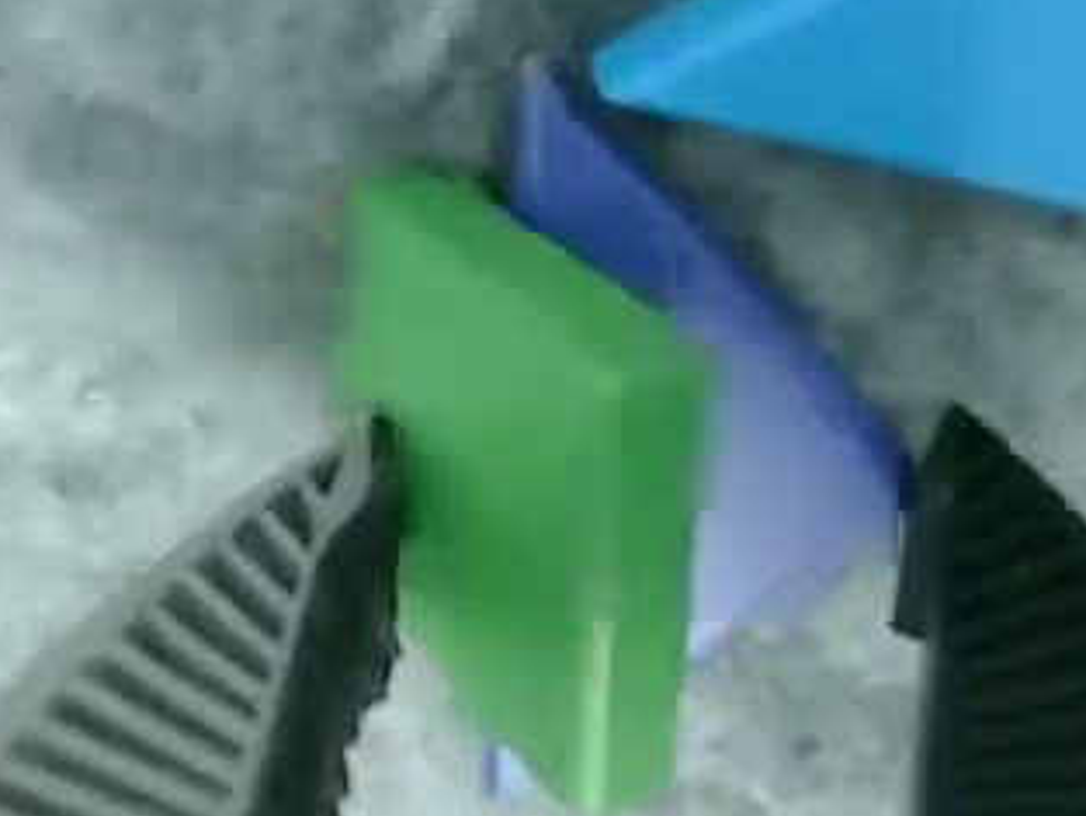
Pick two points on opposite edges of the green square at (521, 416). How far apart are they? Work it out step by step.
Actual size: about 3.9 cm
Endpoints: (498, 738), (535, 239)
Size in pixels = sqrt((535 - 498)^2 + (738 - 239)^2) = 500 px
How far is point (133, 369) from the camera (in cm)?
12.6
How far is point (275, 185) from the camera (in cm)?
11.9
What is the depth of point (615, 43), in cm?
11.2
